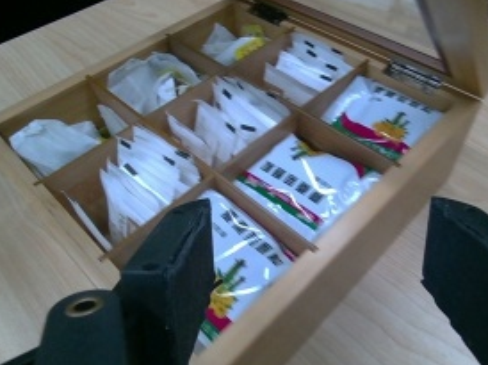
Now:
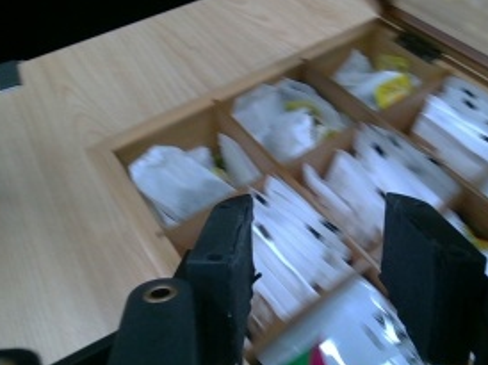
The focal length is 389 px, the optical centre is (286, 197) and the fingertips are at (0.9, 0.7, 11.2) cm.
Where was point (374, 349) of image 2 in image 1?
[220, 239]
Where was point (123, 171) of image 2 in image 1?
[5, 144]
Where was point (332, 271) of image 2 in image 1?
[184, 187]
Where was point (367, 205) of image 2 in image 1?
[222, 139]
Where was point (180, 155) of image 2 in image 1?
[61, 126]
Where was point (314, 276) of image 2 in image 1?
[172, 195]
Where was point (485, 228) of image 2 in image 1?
[318, 142]
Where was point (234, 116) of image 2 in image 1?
[110, 90]
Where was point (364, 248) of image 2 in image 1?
[214, 167]
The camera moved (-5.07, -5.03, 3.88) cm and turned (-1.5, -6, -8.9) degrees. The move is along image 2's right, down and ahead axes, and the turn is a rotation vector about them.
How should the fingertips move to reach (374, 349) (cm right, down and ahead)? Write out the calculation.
Same point in image 1: (220, 239)
Lens distortion: small
Without the rotation = (220, 239) rotated by (1.5, 6, 8.9) degrees = (256, 221)
Disparity in y = 221 - 349 = -128 px
Pixels from centre = 221 - 197 = 24 px
Depth = (focal length × move down - pixels from centre × move ahead) / disparity = (389 × (-5.03) - 24 × 3.88) / (-128) = (-1956.67 - 93.12) / (-128) = -2049.79 / (-128) = 16.0 cm
Right of the camera = (x - centre x) × depth / focal length = (374 - 286) × 16.0 / 389 = 3.6 cm
Down from the camera = (y - centre y) × depth / focal length = (349 - 197) × 16.0 / 389 = 6.3 cm
Offset = (right, down, depth) - fingertips = (3.6, 6.3, 16.0) - (0.9, 0.7, 11.2) = (2.7, 5.6, 4.8) cm
Is that point where the fingertips would close? no
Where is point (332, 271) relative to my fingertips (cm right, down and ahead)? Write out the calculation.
Same point in image 1: (184, 187)
Lens distortion: small
Without the rotation = (184, 187) rotated by (1.5, 6, 8.9) degrees = (230, 165)
Disparity in y = 165 - 271 = -106 px
Pixels from centre = 165 - 197 = -32 px
Depth = (focal length × move down - pixels from centre × move ahead) / disparity = (389 × (-5.03) - (-32) × 3.88) / (-106) = (-1956.67 - (-124.16)) / (-106) = -1832.51 / (-106) = 17.3 cm
Right of the camera = (x - centre x) × depth / focal length = (332 - 286) × 17.3 / 389 = 2.0 cm
Down from the camera = (y - centre y) × depth / focal length = (271 - 197) × 17.3 / 389 = 3.3 cm
Offset = (right, down, depth) - fingertips = (2.0, 3.3, 17.3) - (0.9, 0.7, 11.2) = (1.1, 2.6, 6.1) cm
Is that point where the fingertips would close? no
